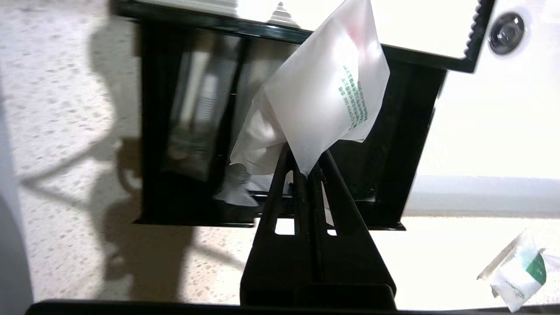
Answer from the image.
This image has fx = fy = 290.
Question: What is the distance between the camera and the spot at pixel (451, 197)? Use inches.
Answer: 12.3 inches

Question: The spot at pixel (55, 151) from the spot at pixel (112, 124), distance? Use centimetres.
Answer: 4.7 centimetres

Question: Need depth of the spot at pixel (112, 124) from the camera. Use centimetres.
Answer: 21.8 centimetres

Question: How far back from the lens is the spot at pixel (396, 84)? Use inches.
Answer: 9.3 inches

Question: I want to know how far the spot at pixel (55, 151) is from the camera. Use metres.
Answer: 0.215 metres

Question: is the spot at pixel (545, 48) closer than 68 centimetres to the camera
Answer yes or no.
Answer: yes

